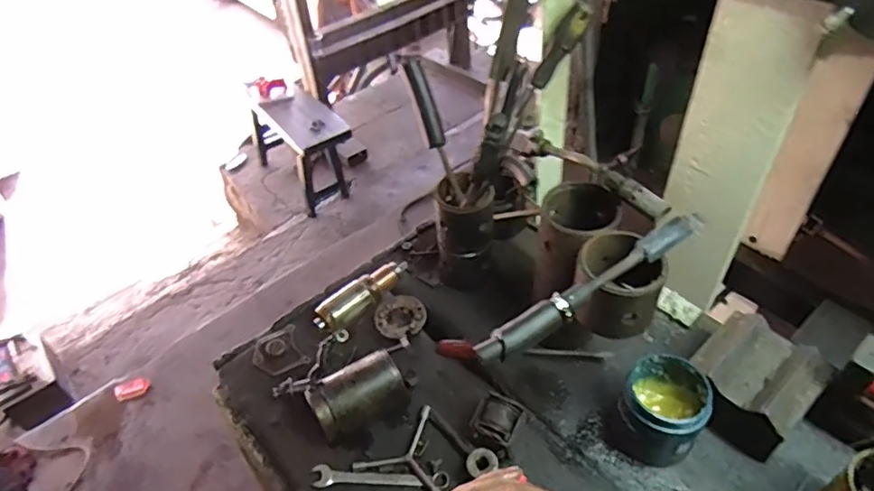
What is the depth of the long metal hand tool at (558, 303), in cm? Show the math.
Edge pixels: (448, 358), (702, 224)
True span across the line of sight ≈ 28.1 cm
Span in pixels = sqrt((702 - 448)^2 + (358 - 224)^2) = 287 px
Focal length ≈ 570 px
Distance = focal length * true span / span in pixels = 570 * 28.1 / 287 = 55.8 cm
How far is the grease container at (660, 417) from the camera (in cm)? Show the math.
Edge pixels: (685, 359), (640, 462)
True span across the line of sight ≈ 13.1 cm
Span in pixels = sqrt((685 - 640)^2 + (462 - 359)^2) = 112 px
Distance = focal length * true span / span in pixels = 570 * 13.1 / 112 = 66.7 cm
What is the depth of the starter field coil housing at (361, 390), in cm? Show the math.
Edge pixels: (314, 416), (400, 372)
True span across the line of sight ≈ 12.5 cm
Span in pixels = sqrt((400 - 314)^2 + (416 - 372)^2) = 97 px
Distance = focal length * true span / span in pixels = 570 * 12.5 / 97 = 73.5 cm
